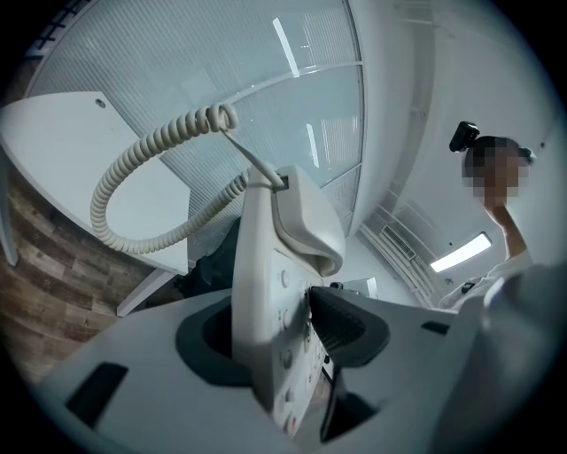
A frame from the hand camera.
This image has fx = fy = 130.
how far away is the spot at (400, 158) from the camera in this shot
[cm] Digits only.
170.4
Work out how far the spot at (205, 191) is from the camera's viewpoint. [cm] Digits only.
83.7
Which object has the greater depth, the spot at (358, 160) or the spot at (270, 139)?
spot at (358, 160)
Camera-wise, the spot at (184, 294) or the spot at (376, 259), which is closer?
spot at (184, 294)
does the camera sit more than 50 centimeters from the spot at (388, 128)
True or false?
true
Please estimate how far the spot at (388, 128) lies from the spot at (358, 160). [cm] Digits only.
59.2
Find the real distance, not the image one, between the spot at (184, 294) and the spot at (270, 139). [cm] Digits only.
124.4
